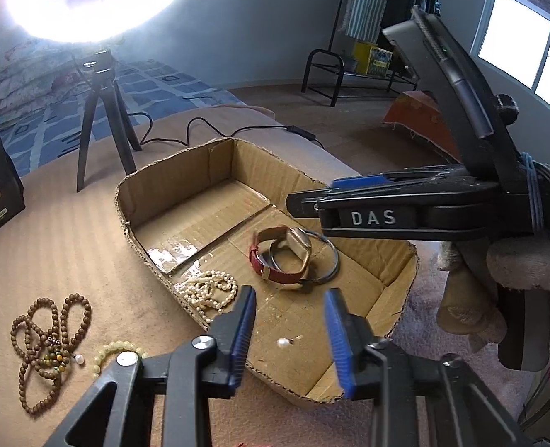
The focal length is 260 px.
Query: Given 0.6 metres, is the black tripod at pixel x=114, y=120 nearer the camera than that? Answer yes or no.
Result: Yes
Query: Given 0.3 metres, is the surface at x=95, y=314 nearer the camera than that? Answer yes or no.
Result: Yes
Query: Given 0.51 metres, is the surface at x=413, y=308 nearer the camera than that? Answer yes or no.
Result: Yes
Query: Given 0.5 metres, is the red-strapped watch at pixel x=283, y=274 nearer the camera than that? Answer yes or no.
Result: Yes
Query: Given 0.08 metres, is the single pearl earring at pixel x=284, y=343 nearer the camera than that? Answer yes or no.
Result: No
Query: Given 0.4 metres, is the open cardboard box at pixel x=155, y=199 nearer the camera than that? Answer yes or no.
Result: Yes
